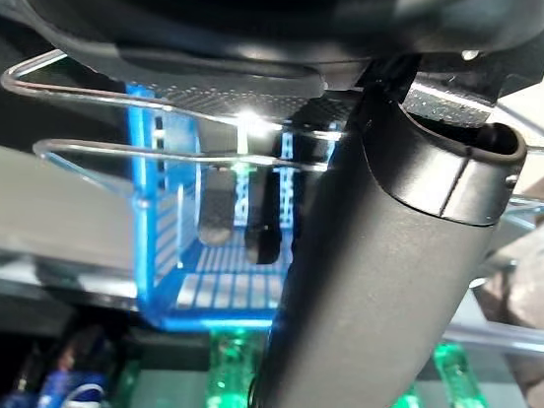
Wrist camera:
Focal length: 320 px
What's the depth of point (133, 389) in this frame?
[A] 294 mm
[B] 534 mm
[B] 534 mm
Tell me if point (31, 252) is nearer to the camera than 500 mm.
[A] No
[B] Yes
[B] Yes
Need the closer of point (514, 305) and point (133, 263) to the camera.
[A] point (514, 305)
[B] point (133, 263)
[B] point (133, 263)
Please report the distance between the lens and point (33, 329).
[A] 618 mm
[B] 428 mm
[B] 428 mm
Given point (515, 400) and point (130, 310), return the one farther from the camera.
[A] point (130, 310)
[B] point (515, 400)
[B] point (515, 400)
